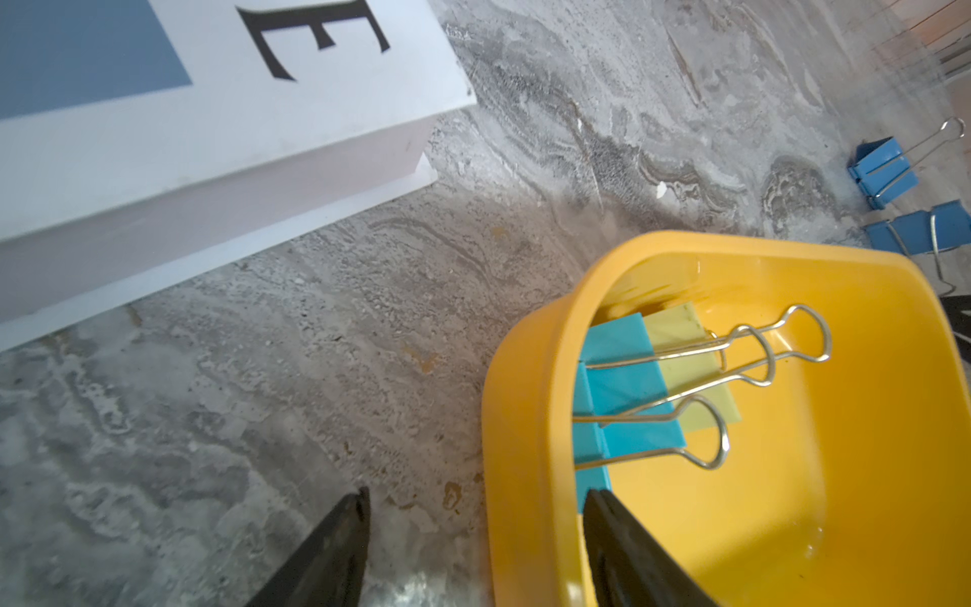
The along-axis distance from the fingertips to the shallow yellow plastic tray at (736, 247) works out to 0.033 metres.
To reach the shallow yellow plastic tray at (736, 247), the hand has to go right.
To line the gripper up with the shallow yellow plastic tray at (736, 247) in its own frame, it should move 0.074 metres to the right and 0.058 metres up.
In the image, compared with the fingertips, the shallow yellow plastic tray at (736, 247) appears higher.
